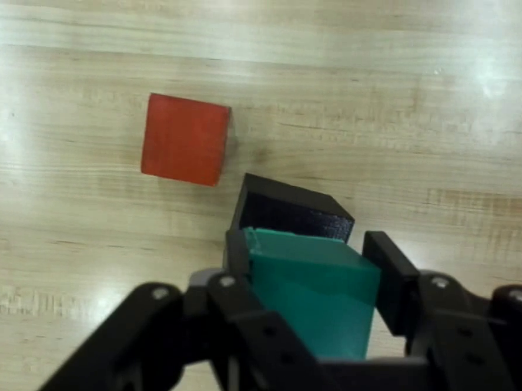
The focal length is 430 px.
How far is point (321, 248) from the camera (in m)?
0.174
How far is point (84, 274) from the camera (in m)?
0.346
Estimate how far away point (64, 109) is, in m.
0.315
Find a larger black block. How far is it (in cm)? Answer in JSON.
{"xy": [283, 207], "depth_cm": 25.4}
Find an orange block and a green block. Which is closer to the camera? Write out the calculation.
Orange block: at (186, 122), depth ≈ 26.3 cm
Green block: at (314, 277), depth ≈ 15.2 cm
Comparison: 15.2 < 26.3
Closer: green block
